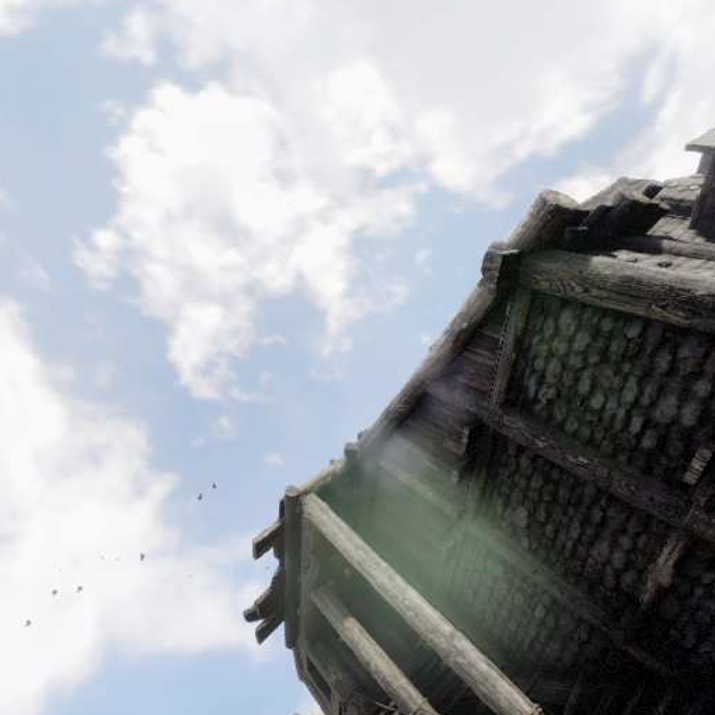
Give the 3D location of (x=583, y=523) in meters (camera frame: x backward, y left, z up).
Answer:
(-6.48, -3.36, -2.48)

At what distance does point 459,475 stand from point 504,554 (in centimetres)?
174

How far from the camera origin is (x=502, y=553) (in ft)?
25.2

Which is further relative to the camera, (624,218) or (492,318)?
(624,218)

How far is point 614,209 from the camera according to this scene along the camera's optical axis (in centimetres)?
755

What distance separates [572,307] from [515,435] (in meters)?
2.11

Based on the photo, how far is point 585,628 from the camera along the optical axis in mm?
6850

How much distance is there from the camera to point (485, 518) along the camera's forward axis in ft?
26.2

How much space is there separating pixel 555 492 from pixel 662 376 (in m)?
2.42

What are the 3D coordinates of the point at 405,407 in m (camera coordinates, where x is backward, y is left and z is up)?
(-8.79, -0.97, -1.01)

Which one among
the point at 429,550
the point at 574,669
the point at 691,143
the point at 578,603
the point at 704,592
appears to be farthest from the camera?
the point at 691,143

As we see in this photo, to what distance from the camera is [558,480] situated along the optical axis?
6671 mm

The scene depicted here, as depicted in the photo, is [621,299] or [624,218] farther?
[624,218]

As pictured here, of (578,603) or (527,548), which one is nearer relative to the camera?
(578,603)

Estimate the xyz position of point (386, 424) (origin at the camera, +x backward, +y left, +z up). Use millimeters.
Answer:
(-9326, -616, -1427)

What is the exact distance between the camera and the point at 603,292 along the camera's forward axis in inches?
215

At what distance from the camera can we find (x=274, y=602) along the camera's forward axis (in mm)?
9758

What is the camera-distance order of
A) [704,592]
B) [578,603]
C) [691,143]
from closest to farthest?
[704,592] → [578,603] → [691,143]

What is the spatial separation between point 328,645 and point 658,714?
7190 millimetres

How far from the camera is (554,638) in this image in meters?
7.36

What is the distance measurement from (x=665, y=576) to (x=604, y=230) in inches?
204

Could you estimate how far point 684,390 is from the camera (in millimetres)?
5140

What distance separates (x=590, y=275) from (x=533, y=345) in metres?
1.31
